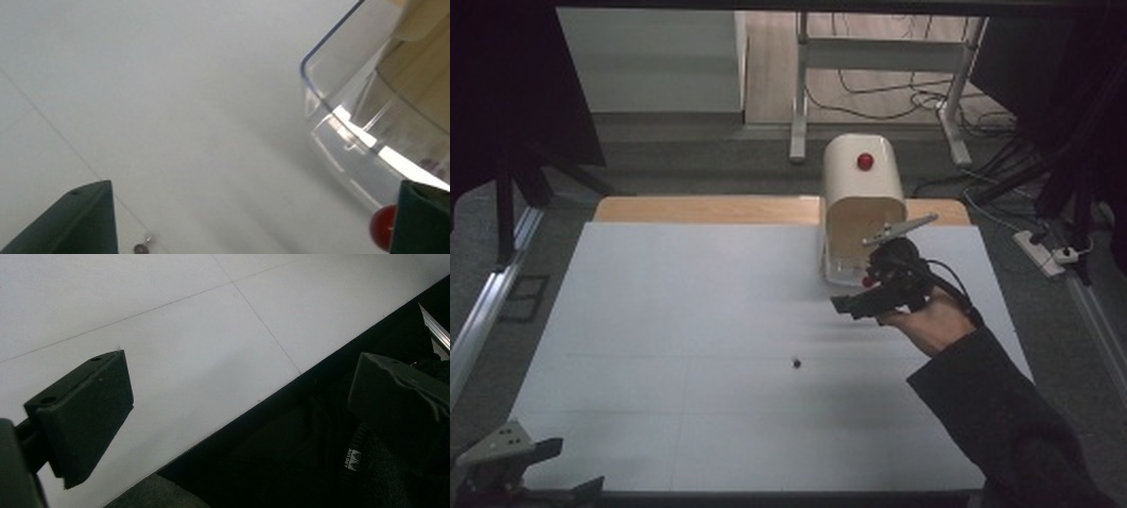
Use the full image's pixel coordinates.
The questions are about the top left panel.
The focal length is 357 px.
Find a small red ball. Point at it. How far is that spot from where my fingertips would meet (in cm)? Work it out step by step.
Where the fingertips would meet: pixel (250, 200), depth ≈ 11.2 cm
Small red ball: pixel (385, 225), depth ≈ 11.3 cm
Ahead = object depth - fingertip depth = 11.3 - 11.2 = 0.1 cm
Right of the fingertips ≈ 4.3 cm
Down from the fingertips ≈ 0.8 cm
Straight-line distance = sqrt(ahead^2 + right^2 + down^2) = sqrt(0.1^2 + 4.3^2 + 0.8^2) = 4.4 cm
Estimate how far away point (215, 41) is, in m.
0.327
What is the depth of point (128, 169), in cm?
28.3
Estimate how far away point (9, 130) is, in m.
0.308
